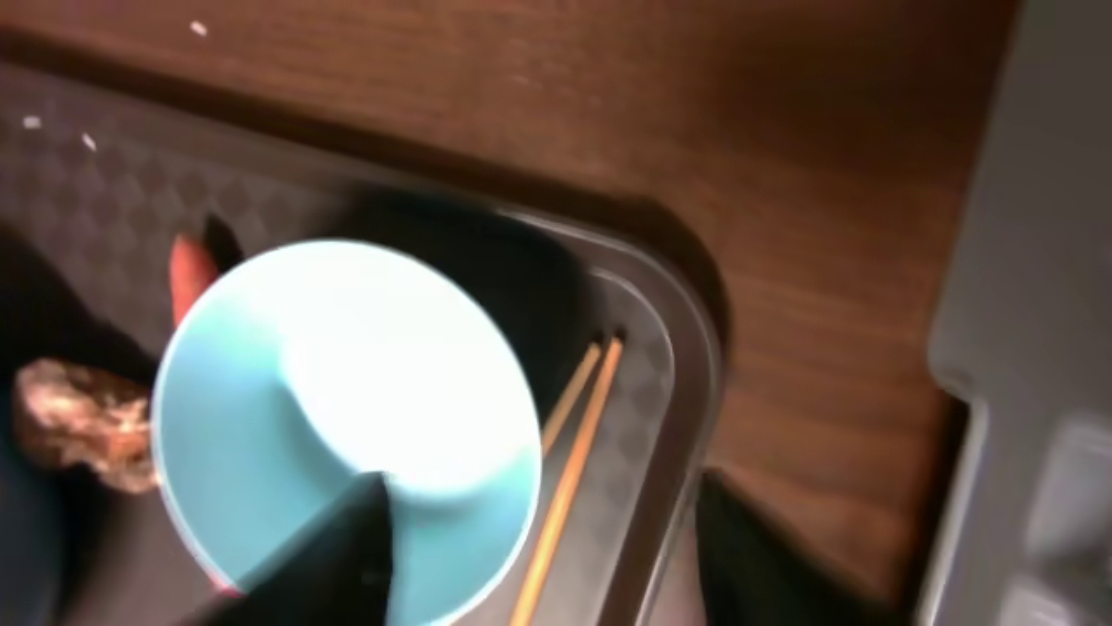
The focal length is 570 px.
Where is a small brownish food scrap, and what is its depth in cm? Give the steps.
Location: (82, 407)
Edge pixels: (77, 462), (104, 373)
Apparent size = √((104 - 77)² + (462 - 373)²) = 93 px
Physical size ≈ 3.6 cm
Distance from the camera = focal length × physical size / apparent size = 570 × 3.6 / 93 = 22.1 cm
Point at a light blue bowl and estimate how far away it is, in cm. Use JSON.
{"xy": [252, 472], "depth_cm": 18.3}
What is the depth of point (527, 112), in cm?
19.5
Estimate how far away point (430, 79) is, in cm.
19.8
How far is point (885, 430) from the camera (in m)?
0.19
